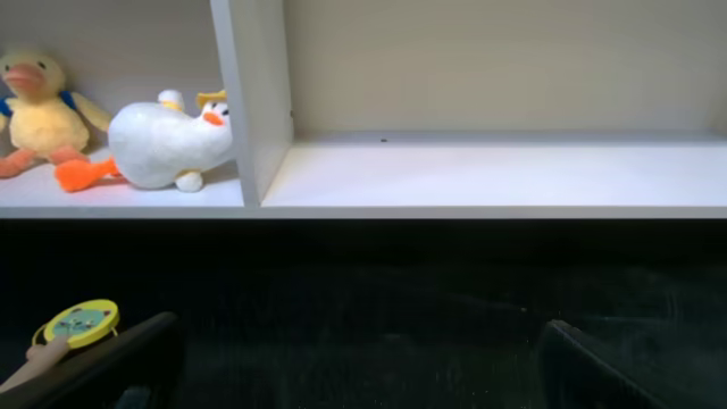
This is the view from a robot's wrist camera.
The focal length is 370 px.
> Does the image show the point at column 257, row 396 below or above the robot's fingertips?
The point at column 257, row 396 appears below the robot's fingertips in the image.
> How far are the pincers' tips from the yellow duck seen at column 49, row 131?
I'd put it at 443 mm.
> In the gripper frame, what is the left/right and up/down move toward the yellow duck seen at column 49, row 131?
Go 329 mm left and 37 mm down.
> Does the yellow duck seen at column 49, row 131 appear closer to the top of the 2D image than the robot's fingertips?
Yes.
